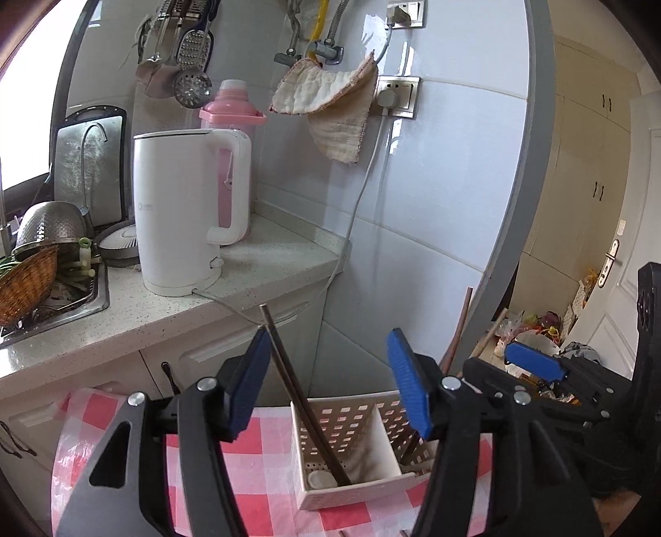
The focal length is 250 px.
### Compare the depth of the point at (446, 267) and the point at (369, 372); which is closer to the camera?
the point at (446, 267)

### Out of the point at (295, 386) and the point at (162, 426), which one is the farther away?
the point at (295, 386)

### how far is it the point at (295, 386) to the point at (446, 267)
roughly 34.7 cm

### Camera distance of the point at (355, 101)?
roughly 38.8 cm

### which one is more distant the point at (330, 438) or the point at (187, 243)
the point at (187, 243)

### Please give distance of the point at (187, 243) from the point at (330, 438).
roughly 31.8 cm

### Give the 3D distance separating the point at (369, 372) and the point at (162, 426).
roughly 61.3 cm

